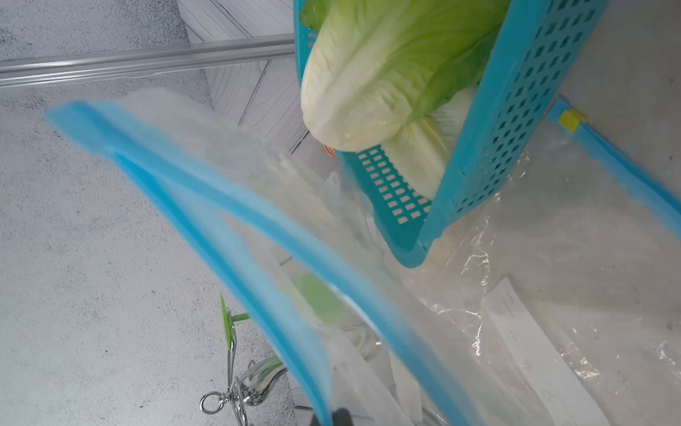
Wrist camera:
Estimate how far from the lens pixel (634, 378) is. 214 millimeters.
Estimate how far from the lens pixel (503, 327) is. 306 millimeters.
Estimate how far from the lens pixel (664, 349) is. 195 millimeters.
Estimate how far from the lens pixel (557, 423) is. 249 millimeters.
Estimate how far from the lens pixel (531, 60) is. 147 millimeters.
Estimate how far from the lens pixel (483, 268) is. 330 millimeters.
